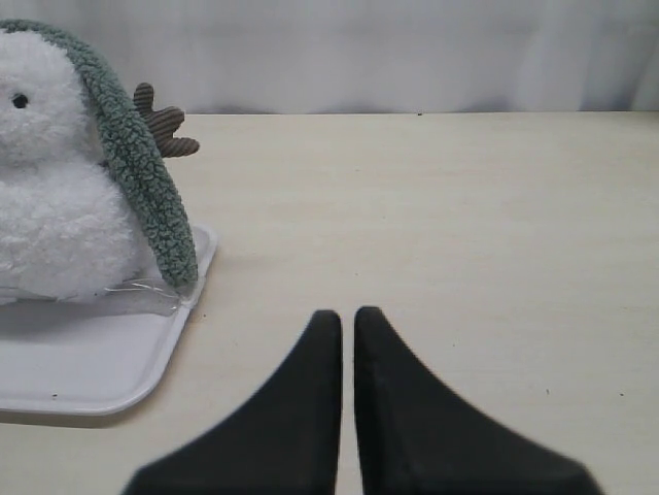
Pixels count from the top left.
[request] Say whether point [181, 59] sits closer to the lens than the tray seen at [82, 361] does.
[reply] No.
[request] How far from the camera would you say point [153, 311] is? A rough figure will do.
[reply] 384 mm.
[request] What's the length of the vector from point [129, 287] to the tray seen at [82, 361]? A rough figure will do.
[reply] 69 mm.
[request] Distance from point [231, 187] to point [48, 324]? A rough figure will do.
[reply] 229 mm.
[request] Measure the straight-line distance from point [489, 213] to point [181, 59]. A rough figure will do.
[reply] 449 mm.
